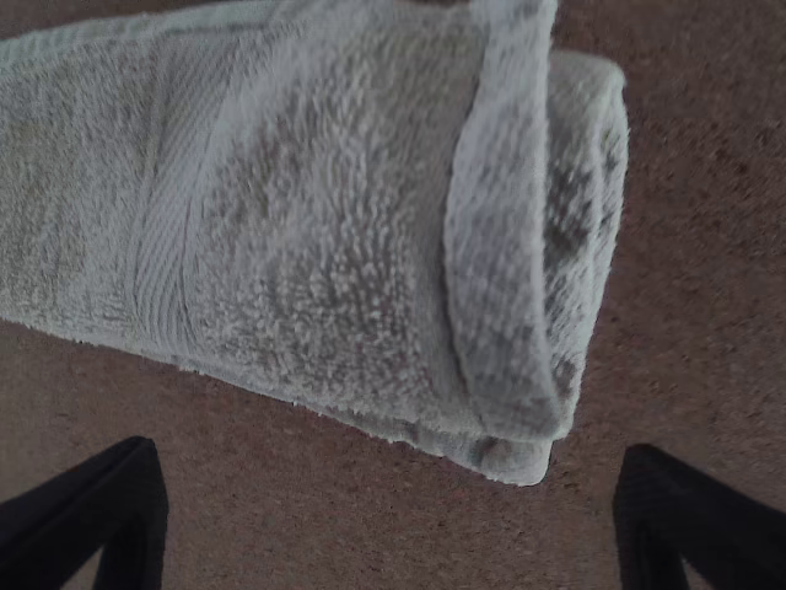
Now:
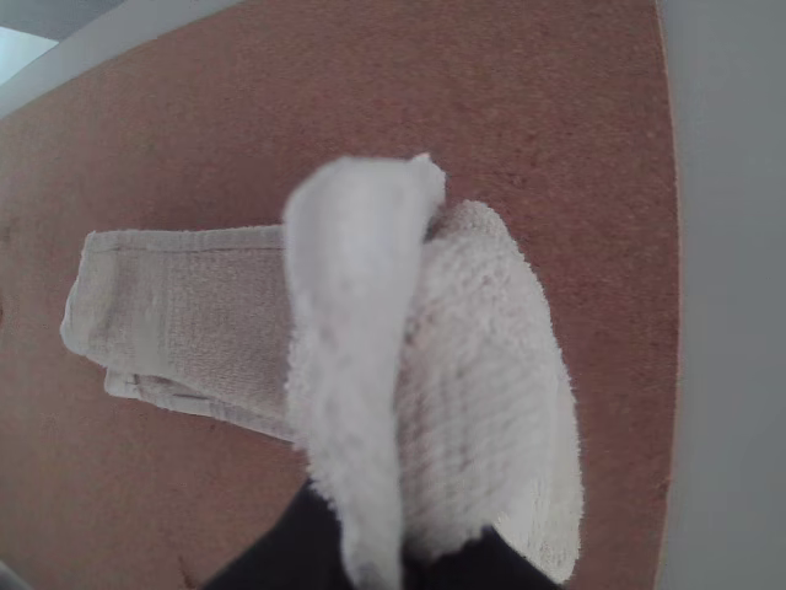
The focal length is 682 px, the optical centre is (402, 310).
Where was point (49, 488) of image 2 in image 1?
out of view
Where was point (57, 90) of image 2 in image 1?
out of view
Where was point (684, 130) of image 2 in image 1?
out of view
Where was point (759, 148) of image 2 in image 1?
out of view
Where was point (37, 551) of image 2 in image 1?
out of view
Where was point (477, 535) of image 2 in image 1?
on the gripper
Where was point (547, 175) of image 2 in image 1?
out of view
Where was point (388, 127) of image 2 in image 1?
out of view
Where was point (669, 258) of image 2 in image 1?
out of view
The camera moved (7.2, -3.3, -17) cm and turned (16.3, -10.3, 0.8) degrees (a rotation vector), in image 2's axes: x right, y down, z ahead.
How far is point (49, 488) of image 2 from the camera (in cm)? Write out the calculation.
Match in image 1: out of view, so can't triangulate
Depth by eye ≈ 44.5 cm
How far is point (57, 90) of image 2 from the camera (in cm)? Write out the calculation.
Match in image 1: out of view, so can't triangulate
Depth by eye ≈ 45.3 cm
